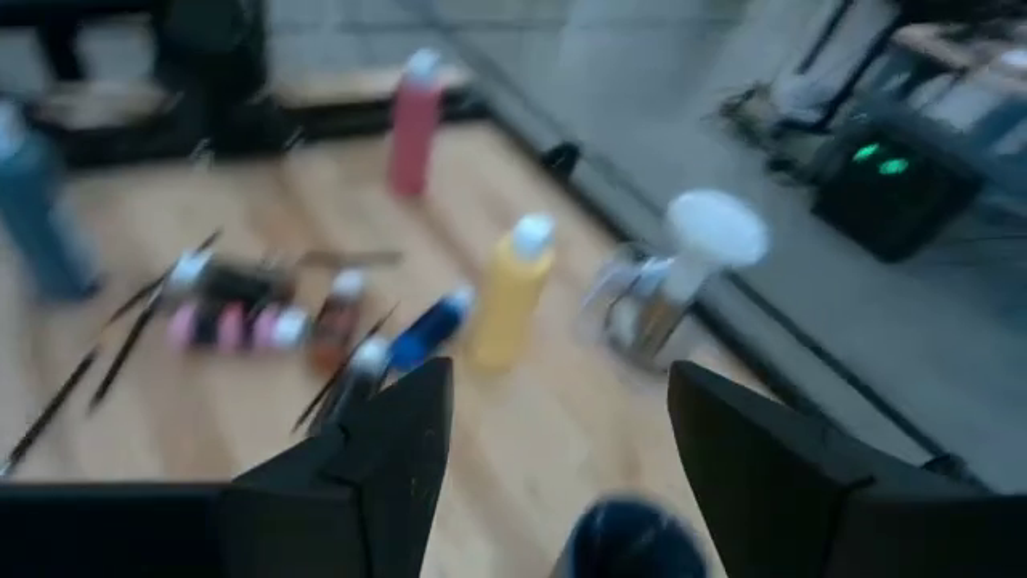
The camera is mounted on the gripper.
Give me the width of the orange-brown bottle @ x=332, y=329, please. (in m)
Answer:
0.035
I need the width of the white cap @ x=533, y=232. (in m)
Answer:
0.031
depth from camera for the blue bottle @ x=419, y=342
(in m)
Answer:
0.468
